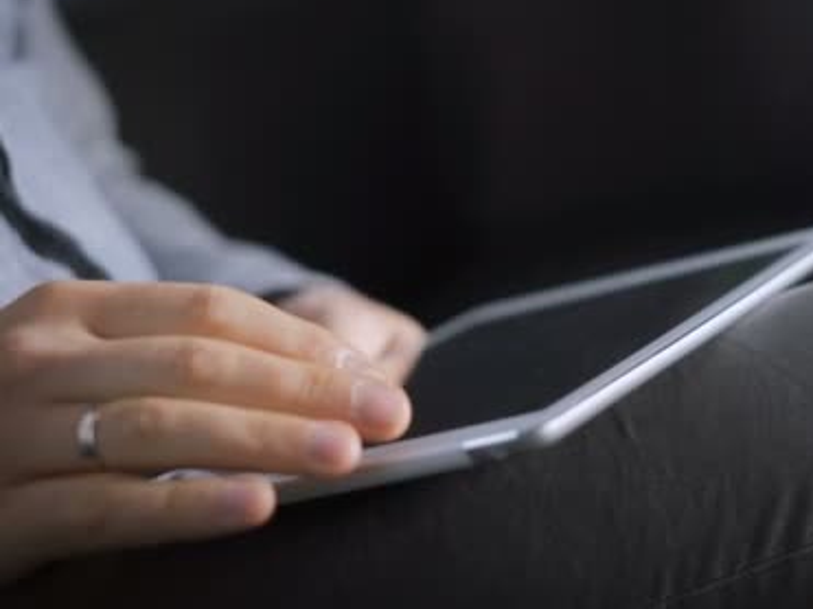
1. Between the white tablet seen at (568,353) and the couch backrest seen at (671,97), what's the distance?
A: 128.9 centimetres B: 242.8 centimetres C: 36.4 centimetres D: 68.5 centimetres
D
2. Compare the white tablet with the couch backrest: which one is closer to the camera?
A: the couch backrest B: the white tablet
B
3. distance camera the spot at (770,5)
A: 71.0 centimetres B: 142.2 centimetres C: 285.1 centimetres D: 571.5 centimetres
B
